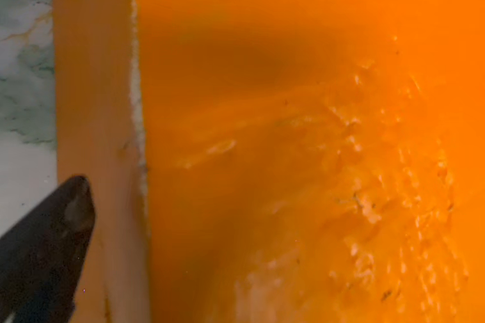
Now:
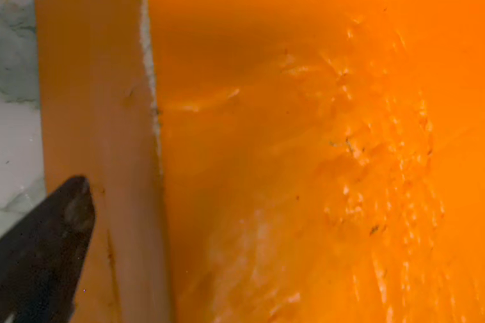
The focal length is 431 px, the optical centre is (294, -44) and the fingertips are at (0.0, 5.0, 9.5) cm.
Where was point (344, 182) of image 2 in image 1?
[352, 242]
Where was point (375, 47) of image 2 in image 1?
[386, 94]
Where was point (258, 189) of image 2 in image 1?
[254, 251]
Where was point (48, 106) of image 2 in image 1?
[63, 146]
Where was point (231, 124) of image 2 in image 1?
[225, 181]
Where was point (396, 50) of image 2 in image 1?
[410, 96]
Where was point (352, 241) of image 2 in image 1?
[361, 308]
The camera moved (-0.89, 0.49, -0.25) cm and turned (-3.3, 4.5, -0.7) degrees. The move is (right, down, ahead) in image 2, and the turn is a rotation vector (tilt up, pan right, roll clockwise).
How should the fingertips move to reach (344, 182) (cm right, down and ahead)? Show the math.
Same point in image 1: (352, 242)
Lens distortion: small
Corrected for the turn = (352, 242) rotated by (3.3, -4.5, 0.7) degrees = (313, 206)
Parallax in x = 313 - 344 = -31 px
Pixels from centre = 313 - 294 = 19 px
Depth = (focal length * move right - pixels from centre * move ahead) / parallax = (431 * (-0.89) - 19 * (-0.25)) / (-31) = (-383.59 - (-4.75)) / (-31) = -378.84 / (-31) = 12.2 cm
Right of the camera ≈ 1.4 cm
Down from the camera ≈ 6.0 cm
From the fingertips = (right, down, depth) - fingertips = (1.4, 6.0, 12.2) - (0.0, 5.0, 9.5) = (1.4, 1.0, 2.7) cm
Between the fingers? no
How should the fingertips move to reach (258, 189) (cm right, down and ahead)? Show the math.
Same point in image 1: (254, 251)
Lens distortion: small
Corrected for the turn = (254, 251) rotated by (3.3, -4.5, 0.7) degrees = (218, 218)
Parallax in x = 218 - 258 = -40 px
Pixels from centre = 218 - 294 = -76 px
Depth = (focal length * move right - pixels from centre * move ahead) / parallax = (431 * (-0.89) - (-76) * (-0.25)) / (-40) = (-383.59 - 19) / (-40) = -402.59 / (-40) = 10.1 cm
Right of the camera ≈ -0.9 cm
Down from the camera ≈ 5.1 cm
From the fingertips = (right, down, depth) - fingertips = (-0.9, 5.1, 10.1) - (0.0, 5.0, 9.5) = (-0.9, 0.1, 0.6) cm
Between the fingers? yes
